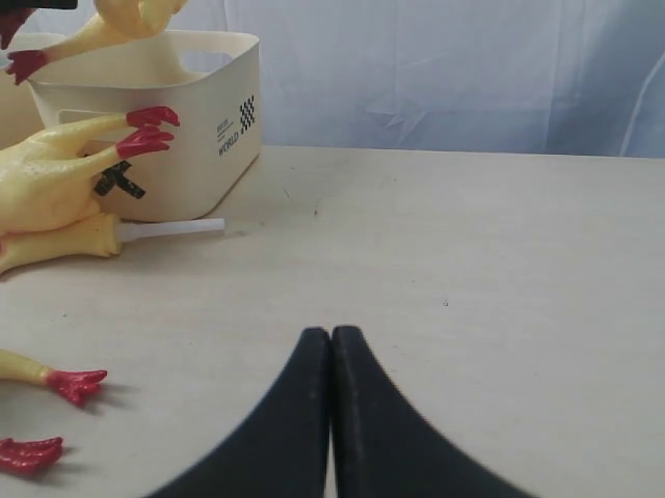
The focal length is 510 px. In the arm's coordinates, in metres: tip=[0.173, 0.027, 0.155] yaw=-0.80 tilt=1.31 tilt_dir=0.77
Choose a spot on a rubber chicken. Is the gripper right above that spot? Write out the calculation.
Rubber chicken: at (24, 459)
Where the gripper would land: below the picture
Gap right in the picture ≈ -0.170 m
Gap up in the picture ≈ 0.083 m
Picture right, in the arm's axes = (cos(yaw), sin(yaw)) = (cos(-0.80), sin(-0.80)) = (0.697, -0.717)
Picture up, in the arm's axes = (-sin(yaw), cos(yaw)) = (0.717, 0.697)
Move = gap right × picture right + gap up × picture up = -0.170 × (0.697, -0.717) + 0.083 × (0.717, 0.697) = (-0.059, 0.180) m
New position = tip + move = (0.173, 0.027) + (-0.059, 0.180) = (0.114, 0.207) m
Distance to move = √((-0.059)² + 0.180²) = 0.189 m
Lined up (within 0.02 m)? 0.189 ≥ 0.02, so no
